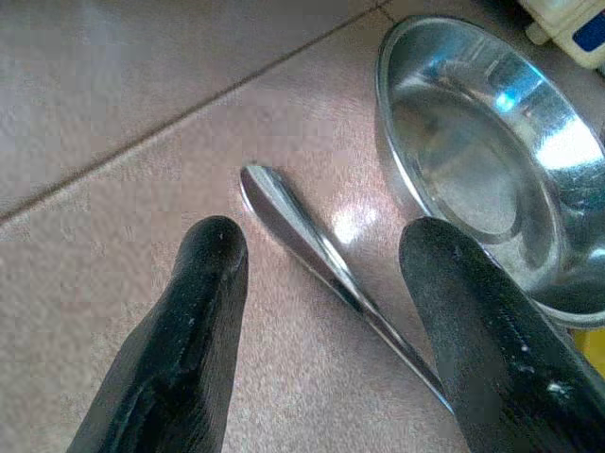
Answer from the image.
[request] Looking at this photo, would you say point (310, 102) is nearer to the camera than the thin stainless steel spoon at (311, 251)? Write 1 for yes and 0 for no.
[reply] 0
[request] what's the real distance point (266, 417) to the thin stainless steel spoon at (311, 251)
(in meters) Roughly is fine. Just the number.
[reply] 0.06
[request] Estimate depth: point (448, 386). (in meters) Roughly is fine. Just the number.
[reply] 0.08
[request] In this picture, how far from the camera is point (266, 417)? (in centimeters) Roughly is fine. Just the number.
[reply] 12
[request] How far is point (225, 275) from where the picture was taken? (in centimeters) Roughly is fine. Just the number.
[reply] 8
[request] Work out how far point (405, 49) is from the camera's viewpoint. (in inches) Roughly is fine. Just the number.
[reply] 7
